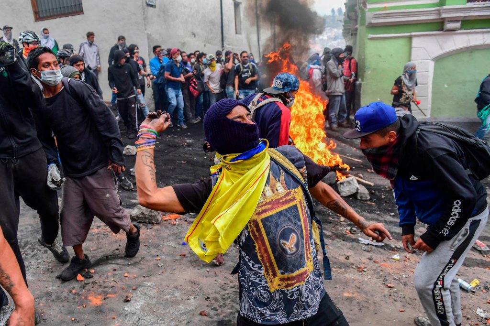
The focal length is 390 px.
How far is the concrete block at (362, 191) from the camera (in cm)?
648.0
